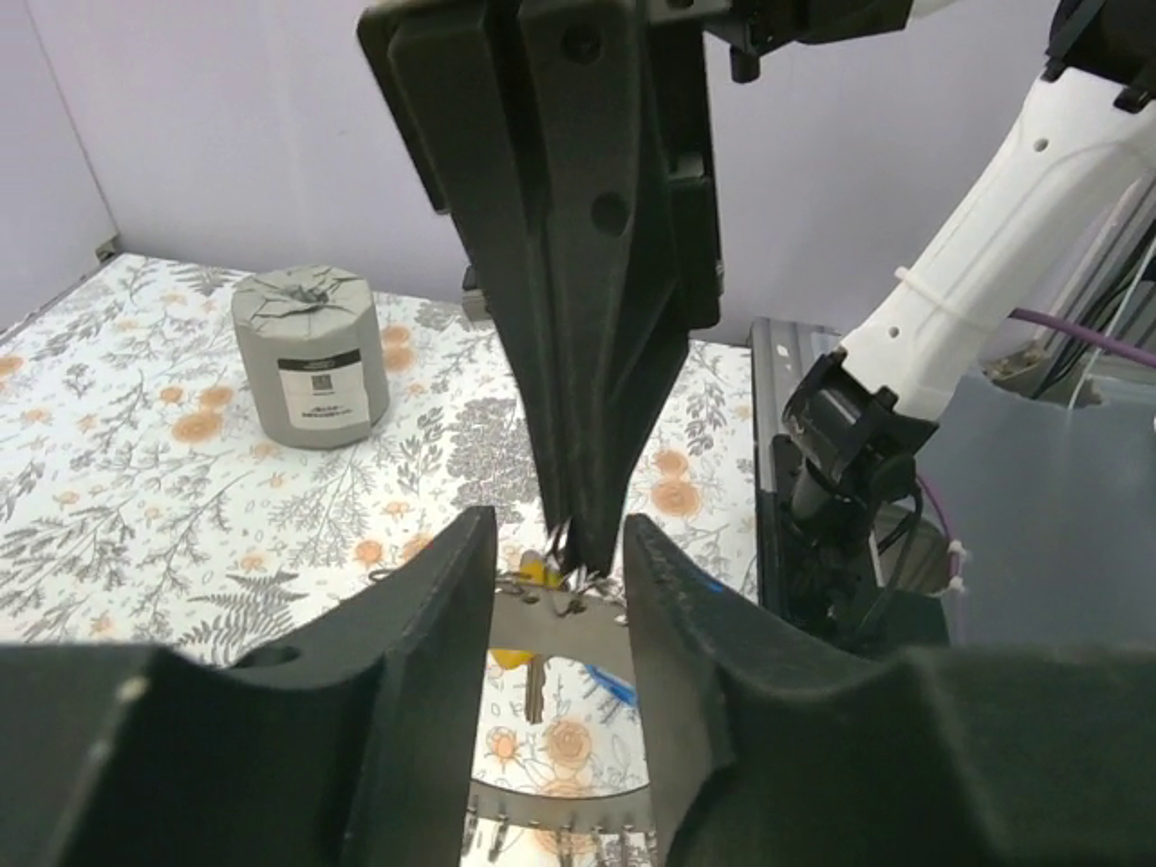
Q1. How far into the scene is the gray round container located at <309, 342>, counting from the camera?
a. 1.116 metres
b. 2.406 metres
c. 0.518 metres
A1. c

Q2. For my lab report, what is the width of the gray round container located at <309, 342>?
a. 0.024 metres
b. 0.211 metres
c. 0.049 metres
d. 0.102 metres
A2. d

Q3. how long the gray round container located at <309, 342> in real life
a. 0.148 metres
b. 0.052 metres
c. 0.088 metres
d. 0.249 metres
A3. a

